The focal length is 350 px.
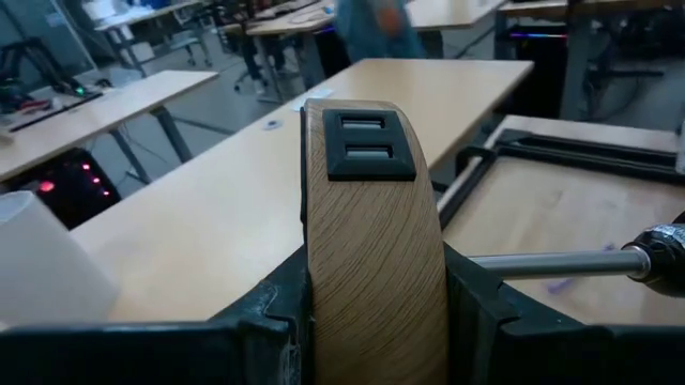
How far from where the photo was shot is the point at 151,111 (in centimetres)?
196.5

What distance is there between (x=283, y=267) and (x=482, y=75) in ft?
4.081

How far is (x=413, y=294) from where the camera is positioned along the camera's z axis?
80mm

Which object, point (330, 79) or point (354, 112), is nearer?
point (354, 112)

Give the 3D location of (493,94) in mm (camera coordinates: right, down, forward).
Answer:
(443, -298, 1024)

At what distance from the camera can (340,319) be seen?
0.254ft

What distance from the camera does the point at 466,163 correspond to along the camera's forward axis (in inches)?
29.02

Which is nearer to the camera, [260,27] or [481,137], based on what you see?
[481,137]

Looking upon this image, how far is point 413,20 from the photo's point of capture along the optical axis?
2082mm

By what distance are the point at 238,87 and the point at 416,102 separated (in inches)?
131.75

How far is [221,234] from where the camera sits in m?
0.774

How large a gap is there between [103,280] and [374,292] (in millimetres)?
762

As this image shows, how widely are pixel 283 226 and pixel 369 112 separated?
2.161ft

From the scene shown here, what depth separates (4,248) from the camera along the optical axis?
510mm

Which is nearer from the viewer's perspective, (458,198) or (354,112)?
(354,112)

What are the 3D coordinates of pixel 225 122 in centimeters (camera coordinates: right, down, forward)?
(-113.9, -68.9, 329.0)

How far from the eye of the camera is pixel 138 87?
2.307m

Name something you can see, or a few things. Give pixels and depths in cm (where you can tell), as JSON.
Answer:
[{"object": "black switch block", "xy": [368, 144], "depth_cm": 10.1}, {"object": "rod", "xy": [557, 262]}]
